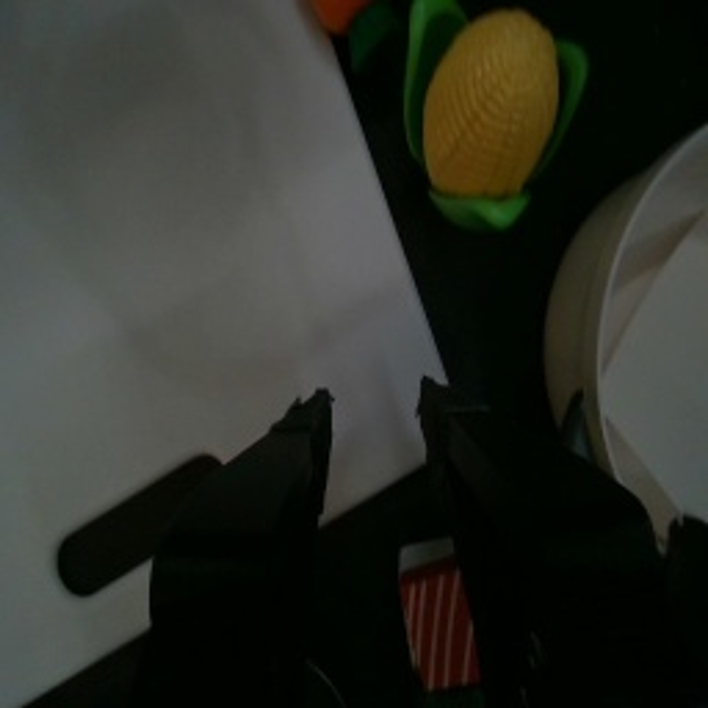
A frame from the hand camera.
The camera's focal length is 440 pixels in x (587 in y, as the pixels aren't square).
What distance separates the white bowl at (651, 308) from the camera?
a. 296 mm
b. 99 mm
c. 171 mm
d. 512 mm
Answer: c.
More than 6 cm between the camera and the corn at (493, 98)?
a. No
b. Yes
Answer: b.
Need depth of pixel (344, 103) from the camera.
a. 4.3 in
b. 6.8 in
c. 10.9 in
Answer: b.
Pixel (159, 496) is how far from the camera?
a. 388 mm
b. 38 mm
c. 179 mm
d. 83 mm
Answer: c.
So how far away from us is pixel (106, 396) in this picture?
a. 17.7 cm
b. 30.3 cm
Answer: a.
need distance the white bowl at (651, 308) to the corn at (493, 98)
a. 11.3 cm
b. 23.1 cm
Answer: a.
